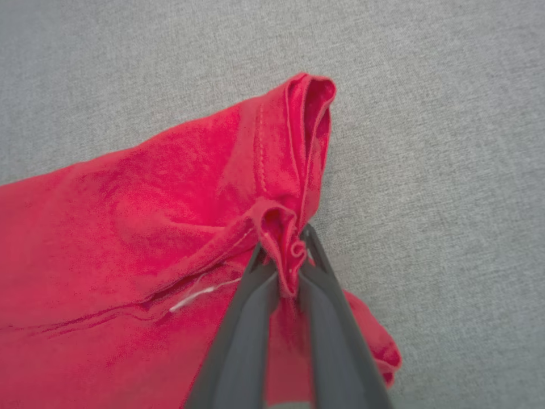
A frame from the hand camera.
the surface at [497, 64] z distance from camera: 144 mm
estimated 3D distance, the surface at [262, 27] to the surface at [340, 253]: 144 mm
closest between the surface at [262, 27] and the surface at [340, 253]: The surface at [340, 253]
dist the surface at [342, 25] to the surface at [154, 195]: 146 mm
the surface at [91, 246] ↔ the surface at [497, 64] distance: 242 mm
